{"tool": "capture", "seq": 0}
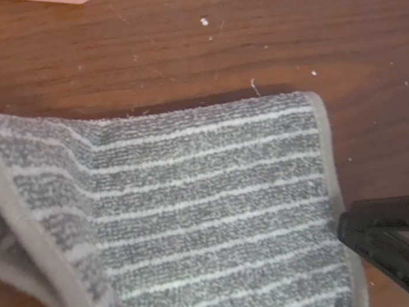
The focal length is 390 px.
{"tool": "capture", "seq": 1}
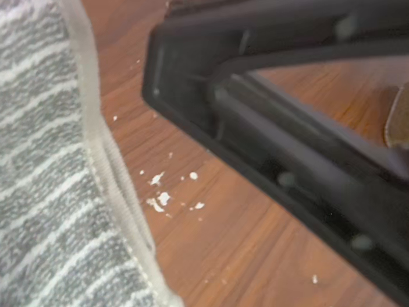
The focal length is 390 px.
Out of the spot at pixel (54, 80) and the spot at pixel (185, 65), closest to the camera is the spot at pixel (185, 65).
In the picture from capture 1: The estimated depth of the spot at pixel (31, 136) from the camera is 13cm.
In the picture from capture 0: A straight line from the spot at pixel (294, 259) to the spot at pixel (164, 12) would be 15cm long.
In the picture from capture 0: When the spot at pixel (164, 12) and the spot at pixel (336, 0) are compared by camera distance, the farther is the spot at pixel (336, 0).
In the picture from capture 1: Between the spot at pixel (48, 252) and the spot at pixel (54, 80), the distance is 6cm.
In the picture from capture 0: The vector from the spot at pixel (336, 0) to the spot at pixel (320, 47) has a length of 4cm.
